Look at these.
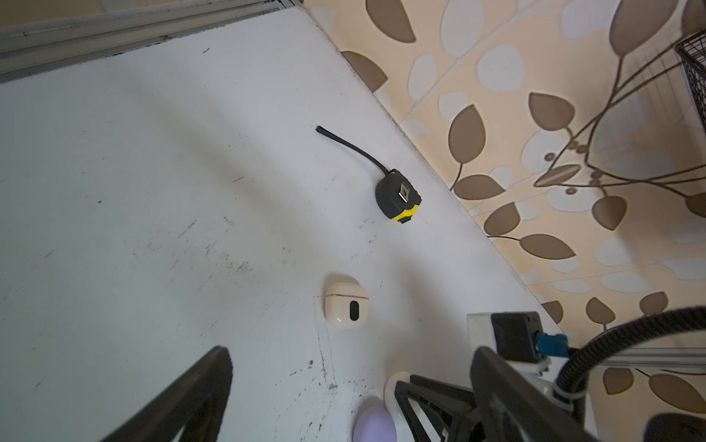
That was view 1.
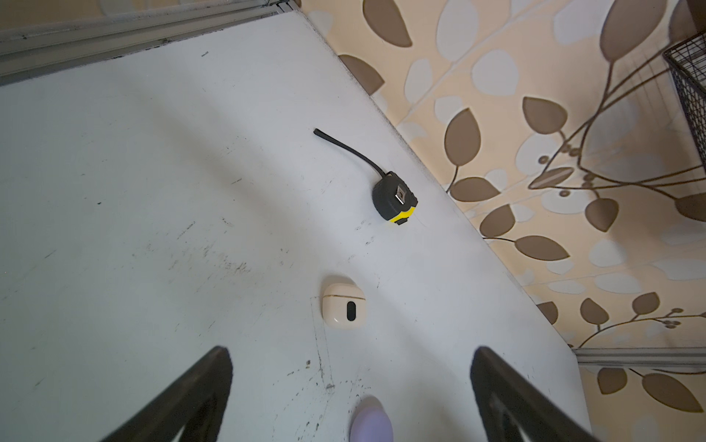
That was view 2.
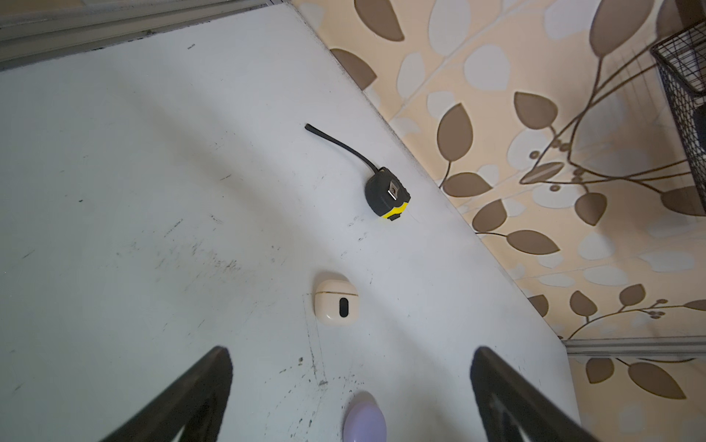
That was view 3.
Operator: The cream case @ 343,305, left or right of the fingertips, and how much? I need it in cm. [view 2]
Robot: left: 0.9 cm
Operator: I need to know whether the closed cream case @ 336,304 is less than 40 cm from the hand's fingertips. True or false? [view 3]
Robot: true
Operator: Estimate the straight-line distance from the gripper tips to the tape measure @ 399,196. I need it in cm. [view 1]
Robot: 29.7 cm
